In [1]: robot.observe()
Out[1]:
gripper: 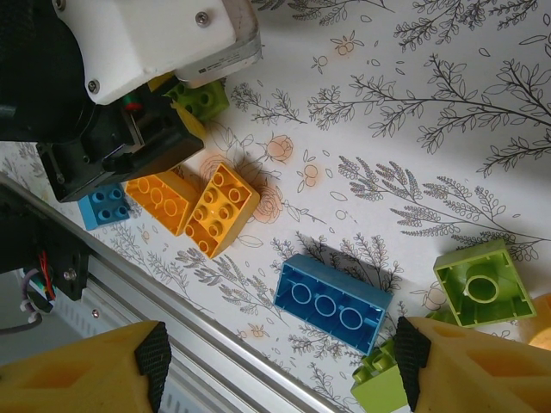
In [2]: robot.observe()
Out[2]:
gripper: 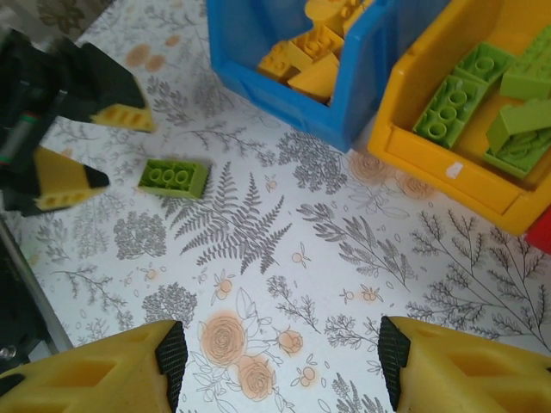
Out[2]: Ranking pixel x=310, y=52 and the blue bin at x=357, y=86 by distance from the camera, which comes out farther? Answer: pixel x=310, y=52
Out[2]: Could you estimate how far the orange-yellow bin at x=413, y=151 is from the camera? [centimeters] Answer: 24.0 cm
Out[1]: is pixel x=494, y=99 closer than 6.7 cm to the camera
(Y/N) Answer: N
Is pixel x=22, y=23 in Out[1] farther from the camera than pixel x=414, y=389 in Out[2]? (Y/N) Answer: Y
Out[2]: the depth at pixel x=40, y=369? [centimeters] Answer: 6.5 cm
